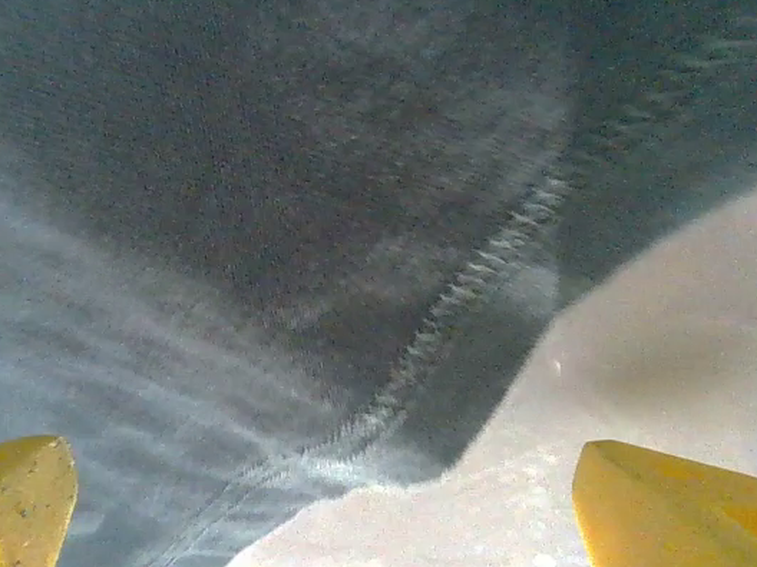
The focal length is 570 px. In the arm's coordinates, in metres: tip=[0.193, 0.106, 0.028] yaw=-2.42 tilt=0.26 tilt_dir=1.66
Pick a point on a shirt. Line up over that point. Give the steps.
Shirt: at (220, 179)
Going straight down, the gripper lands at: (329, 438)
Error right in the image ≈ -0.016 m
Error up in the image ≈ 0.049 m
Image right, in the arm's axes = (cos(yaw), sin(yaw)) = (cos(-2.42), sin(-2.42)) = (-0.751, -0.661)
Image up, in the arm's axes = (-sin(yaw), cos(yaw)) = (0.661, -0.751)
Move = error right × image right + error up × image up = -0.016 × (-0.751, -0.661) + 0.049 × (0.661, -0.751) = (0.044, -0.026) m
New position = tip + move = (0.193, 0.106) + (0.044, -0.026) = (0.237, 0.080) m
Length of the move = √(0.044² + (-0.026)²) = 0.051 m
Already lined up (within 0.02 m)? 0.051 ≥ 0.02, so no
